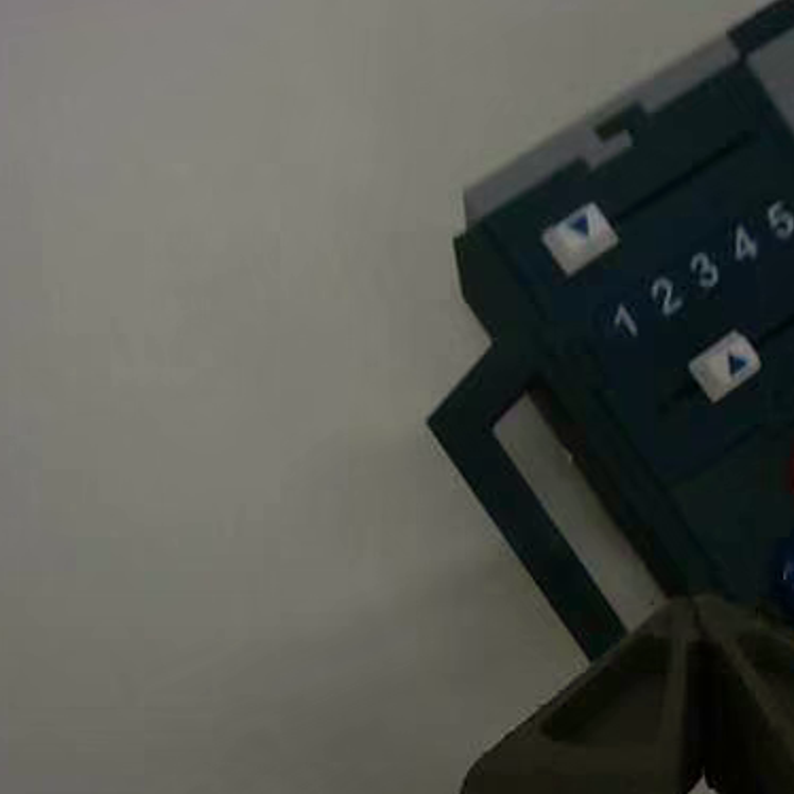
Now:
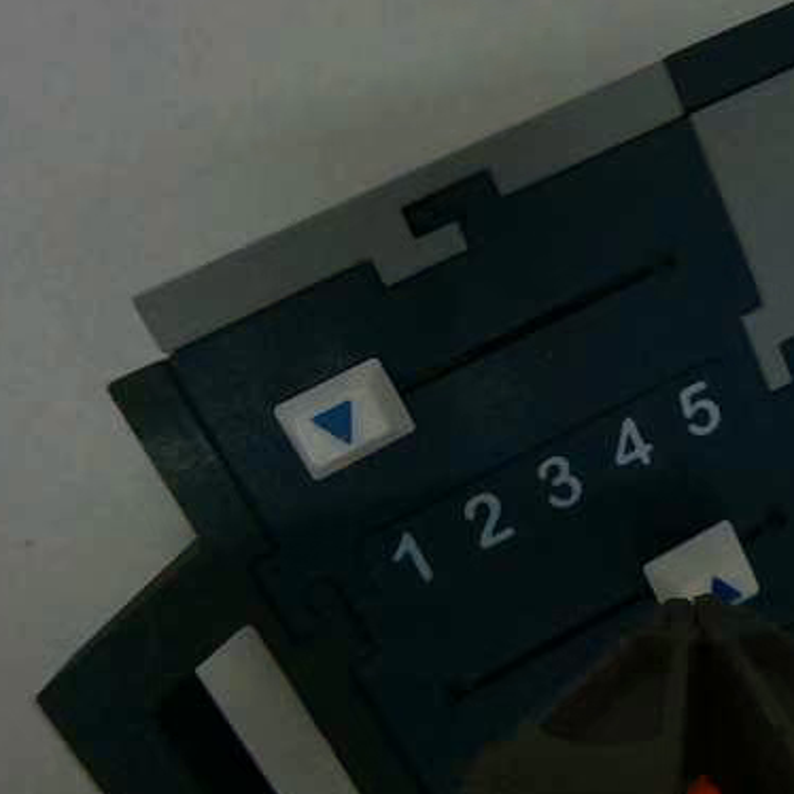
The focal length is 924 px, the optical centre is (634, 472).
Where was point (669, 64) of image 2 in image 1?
[731, 35]
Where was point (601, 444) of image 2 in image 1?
[726, 244]
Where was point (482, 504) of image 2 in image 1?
[661, 286]
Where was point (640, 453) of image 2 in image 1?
[749, 249]
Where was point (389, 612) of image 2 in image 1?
[616, 356]
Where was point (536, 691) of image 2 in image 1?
[710, 403]
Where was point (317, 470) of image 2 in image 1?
[568, 270]
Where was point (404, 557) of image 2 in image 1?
[620, 321]
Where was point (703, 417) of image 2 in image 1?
[784, 224]
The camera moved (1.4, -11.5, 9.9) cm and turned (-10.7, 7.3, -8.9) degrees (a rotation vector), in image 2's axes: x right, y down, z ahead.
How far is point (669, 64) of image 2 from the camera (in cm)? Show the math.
Same point in image 1: (731, 35)
Lens distortion: small
Without the rotation = (731, 35) rotated by (10.7, -7.3, 8.9) degrees = (705, -179)
Parallax in y = -179 − 64 = -243 px
Pixels from centre = -179 − 472 = -651 px
Depth = (focal length × move down − pixels from centre × move ahead) / parallax = (924 × (-11.5) − (-651) × 9.9) / (-243) = (-10626 − (-6444.9)) / (-243) = -4181.1 / (-243) = 17.2 cm
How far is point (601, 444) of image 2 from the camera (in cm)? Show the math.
Same point in image 1: (726, 244)
Lens distortion: small
Without the rotation = (726, 244) rotated by (10.7, -7.3, 8.9) degrees = (660, 62)
Parallax in y = 62 − 444 = -382 px
Pixels from centre = 62 − 472 = -410 px
Depth = (focal length × move down − pixels from centre × move ahead) / parallax = (924 × (-11.5) − (-410) × 9.9) / (-382) = (-10626 − (-4059)) / (-382) = -6567 / (-382) = 17.2 cm
